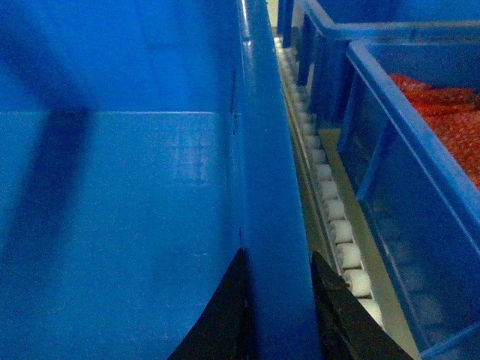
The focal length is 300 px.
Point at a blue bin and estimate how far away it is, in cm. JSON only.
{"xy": [391, 142], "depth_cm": 30.0}
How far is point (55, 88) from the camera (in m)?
0.288
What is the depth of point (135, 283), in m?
0.232
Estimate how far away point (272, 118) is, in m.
0.104
